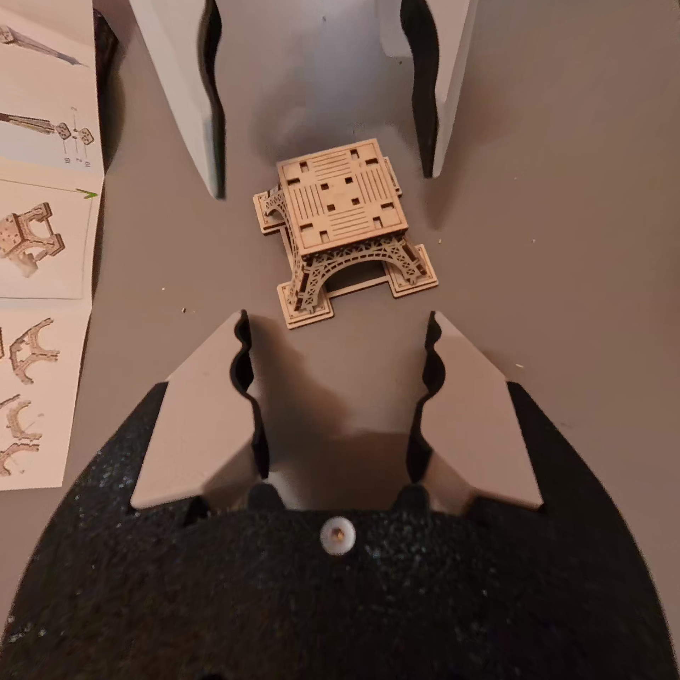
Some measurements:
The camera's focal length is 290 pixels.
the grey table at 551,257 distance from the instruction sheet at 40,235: 11.0 inches.
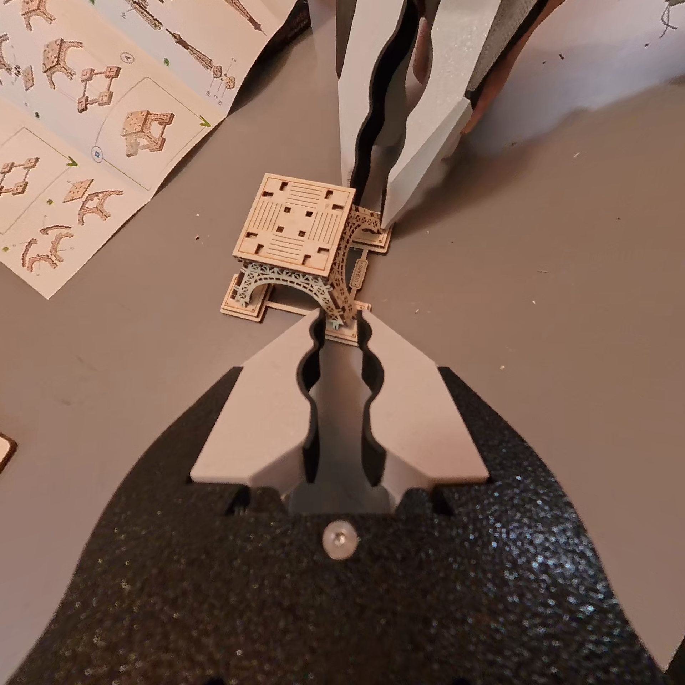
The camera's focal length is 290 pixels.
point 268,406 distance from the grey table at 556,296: 6.3 inches.
